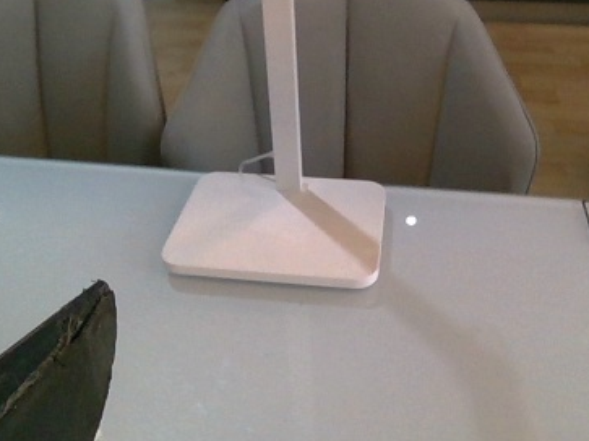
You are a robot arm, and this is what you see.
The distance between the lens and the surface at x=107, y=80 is 0.981 metres.
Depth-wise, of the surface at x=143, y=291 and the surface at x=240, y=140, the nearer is the surface at x=143, y=291.
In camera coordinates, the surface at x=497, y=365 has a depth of 0.570 metres.
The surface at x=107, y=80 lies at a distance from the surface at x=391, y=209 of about 0.500 metres.
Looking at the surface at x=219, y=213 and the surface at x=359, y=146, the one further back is the surface at x=359, y=146.
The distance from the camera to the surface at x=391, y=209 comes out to 0.752 metres.
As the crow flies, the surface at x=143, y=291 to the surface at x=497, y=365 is 0.346 metres.
